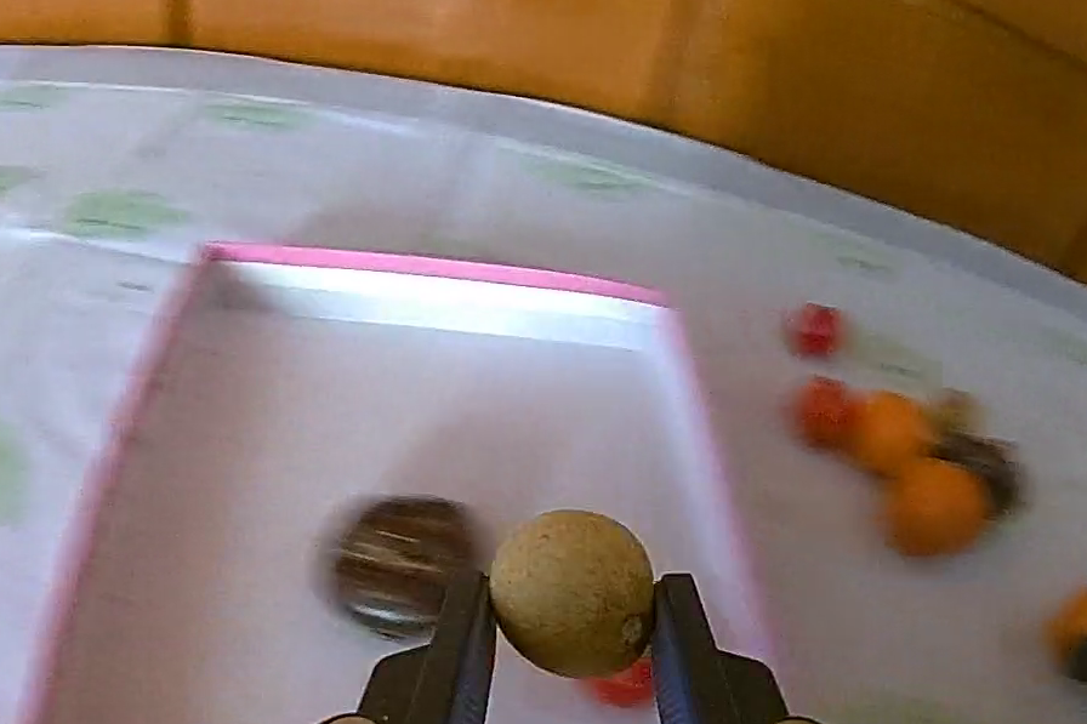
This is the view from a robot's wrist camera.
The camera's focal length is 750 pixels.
How far does the red fruit @ (813, 331) lie from the point of view of this shot (cm)? Tell me briefly.
Roughly 34.1cm from the viewpoint.
Check whether the small tan round fruit @ (570, 577) measures more than 1cm from side to side. (yes/no)
Yes.
Estimate depth: the small tan round fruit @ (570, 577). I need it in cm. Tell me briefly.
Around 10.5cm.
